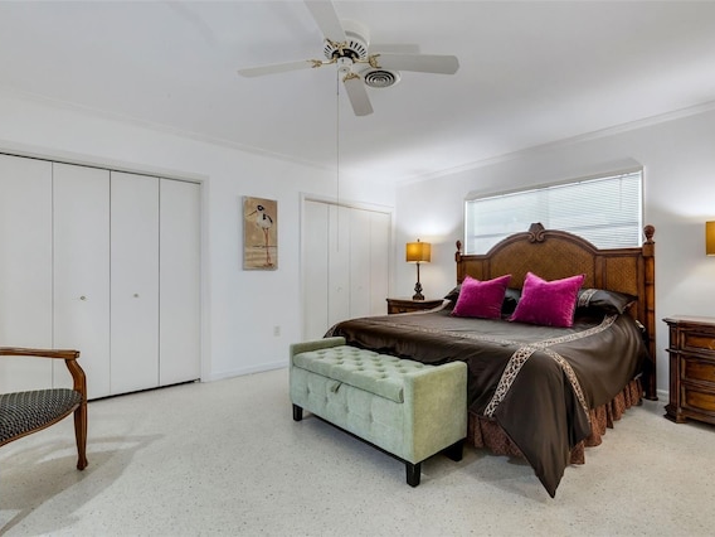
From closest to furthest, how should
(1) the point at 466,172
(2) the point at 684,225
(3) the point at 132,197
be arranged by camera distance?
(2) the point at 684,225 → (3) the point at 132,197 → (1) the point at 466,172

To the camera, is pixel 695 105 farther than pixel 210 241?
No

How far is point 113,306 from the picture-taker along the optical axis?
3.52 m

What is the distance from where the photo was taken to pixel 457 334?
2.63m

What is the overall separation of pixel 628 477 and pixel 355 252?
3.90 m

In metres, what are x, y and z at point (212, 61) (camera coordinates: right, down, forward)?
(-0.93, -1.33, 2.49)

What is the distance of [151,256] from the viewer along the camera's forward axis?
372 centimetres

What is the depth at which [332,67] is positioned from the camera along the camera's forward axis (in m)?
2.54

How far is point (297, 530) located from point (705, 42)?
3.40 metres

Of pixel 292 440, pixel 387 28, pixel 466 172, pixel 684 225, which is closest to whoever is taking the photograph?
pixel 387 28

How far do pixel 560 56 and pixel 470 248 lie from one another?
8.66 feet

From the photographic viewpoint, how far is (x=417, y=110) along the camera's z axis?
3.17 metres

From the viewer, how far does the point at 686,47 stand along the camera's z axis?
7.22ft

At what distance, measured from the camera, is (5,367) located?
3051 millimetres

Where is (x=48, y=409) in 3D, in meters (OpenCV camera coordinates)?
(-1.52, 0.69, 1.95)

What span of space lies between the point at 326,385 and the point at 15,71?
9.69ft

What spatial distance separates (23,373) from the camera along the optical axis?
313 cm

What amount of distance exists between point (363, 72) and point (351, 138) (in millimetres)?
1524

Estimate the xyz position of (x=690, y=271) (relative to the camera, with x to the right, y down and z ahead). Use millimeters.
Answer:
(2736, 26, 3008)

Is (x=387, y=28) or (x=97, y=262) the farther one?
(x=97, y=262)

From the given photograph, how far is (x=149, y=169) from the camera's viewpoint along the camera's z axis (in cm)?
364

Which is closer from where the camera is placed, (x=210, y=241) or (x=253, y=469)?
(x=253, y=469)

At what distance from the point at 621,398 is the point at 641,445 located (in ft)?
1.43
